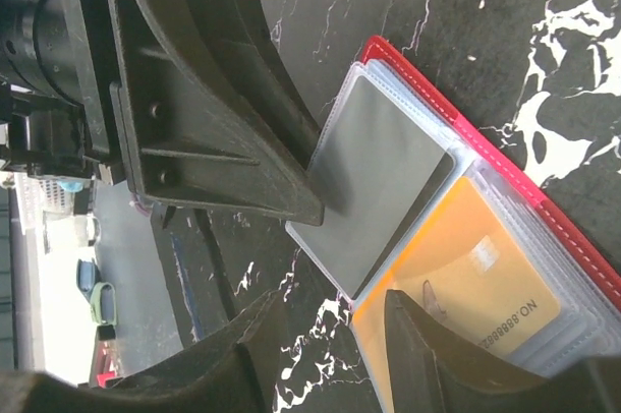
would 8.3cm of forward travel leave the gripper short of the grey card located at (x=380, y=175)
No
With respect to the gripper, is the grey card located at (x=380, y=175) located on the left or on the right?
Right
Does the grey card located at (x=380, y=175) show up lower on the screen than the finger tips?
No
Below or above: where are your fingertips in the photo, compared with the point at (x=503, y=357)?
Above
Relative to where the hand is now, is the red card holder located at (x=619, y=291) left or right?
Right
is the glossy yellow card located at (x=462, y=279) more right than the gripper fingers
Yes
